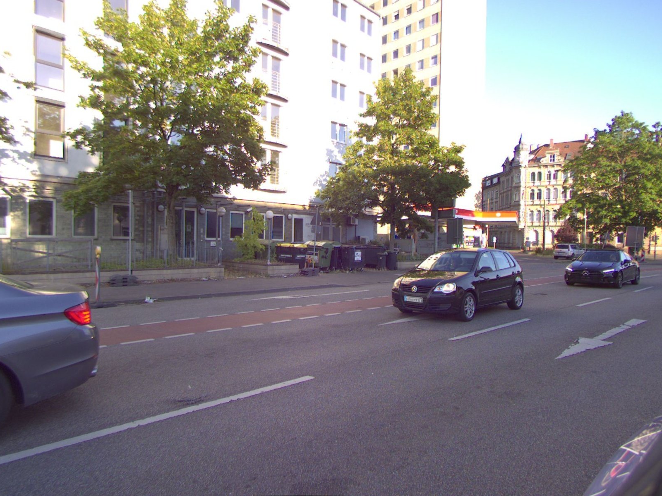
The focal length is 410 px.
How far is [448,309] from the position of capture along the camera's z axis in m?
8.18

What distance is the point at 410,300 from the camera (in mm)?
8748

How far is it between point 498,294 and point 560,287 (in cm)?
738

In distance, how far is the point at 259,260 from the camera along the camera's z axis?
726 inches

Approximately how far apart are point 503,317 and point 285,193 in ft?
61.5

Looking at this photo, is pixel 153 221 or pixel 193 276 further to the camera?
pixel 153 221

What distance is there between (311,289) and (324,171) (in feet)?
50.2

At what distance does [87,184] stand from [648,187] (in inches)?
2063

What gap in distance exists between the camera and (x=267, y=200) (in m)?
24.7

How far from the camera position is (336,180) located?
26.2 metres

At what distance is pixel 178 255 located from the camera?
58.3 feet

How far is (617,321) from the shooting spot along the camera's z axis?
8.36 metres

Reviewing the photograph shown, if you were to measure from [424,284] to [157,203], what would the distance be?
15587mm

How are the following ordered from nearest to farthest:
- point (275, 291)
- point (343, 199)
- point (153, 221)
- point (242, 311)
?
point (242, 311) → point (275, 291) → point (153, 221) → point (343, 199)

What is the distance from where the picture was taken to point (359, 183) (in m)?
22.7

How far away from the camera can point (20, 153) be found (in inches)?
615

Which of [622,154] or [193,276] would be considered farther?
[622,154]

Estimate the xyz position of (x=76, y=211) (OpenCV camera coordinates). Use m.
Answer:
(-9.21, -1.28, 14.28)

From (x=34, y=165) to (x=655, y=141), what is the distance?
54.6 meters

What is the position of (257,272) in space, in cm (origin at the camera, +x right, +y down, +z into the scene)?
(-325, 103, 1789)

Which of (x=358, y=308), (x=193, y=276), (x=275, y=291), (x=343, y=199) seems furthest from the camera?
(x=343, y=199)

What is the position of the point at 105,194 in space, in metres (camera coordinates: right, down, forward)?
(-8.55, -1.97, 15.01)

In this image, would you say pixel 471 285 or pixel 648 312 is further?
pixel 648 312
